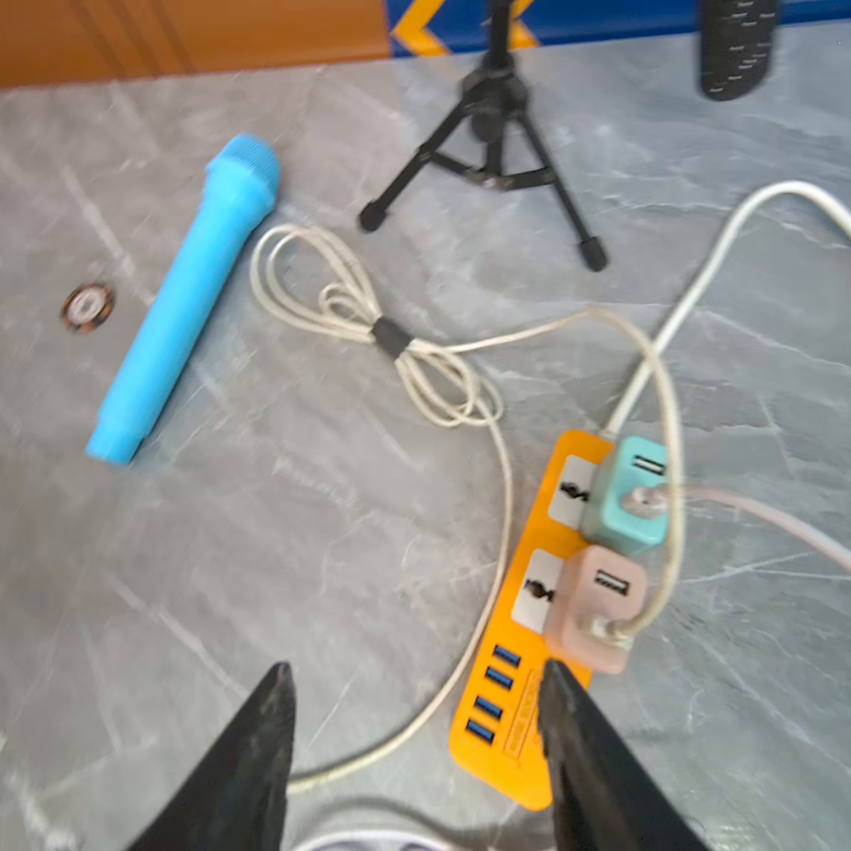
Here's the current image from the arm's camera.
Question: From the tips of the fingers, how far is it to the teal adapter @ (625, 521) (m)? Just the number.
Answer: 0.127

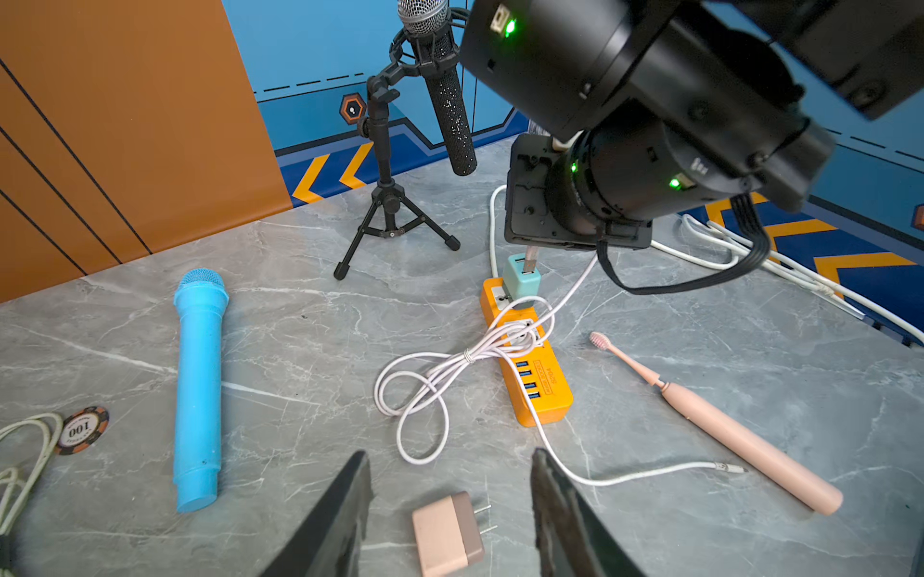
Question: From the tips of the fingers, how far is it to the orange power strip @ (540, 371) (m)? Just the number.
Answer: 0.241

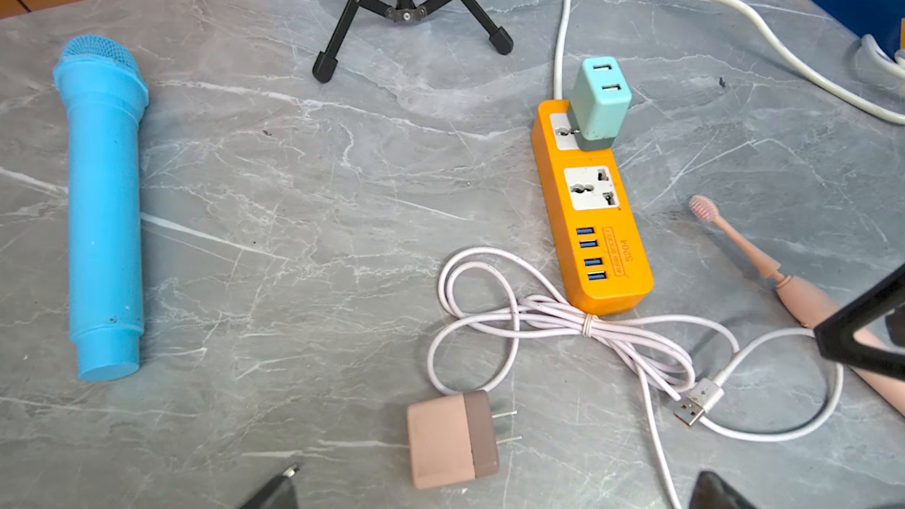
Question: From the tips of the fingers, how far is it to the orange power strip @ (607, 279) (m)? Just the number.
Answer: 0.182

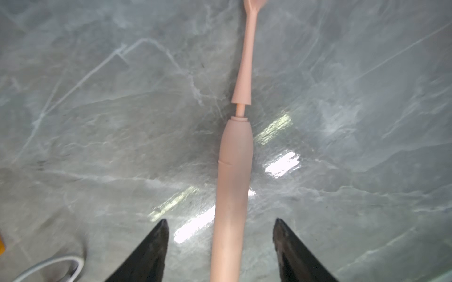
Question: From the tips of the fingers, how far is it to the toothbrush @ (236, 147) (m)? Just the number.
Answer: 0.047

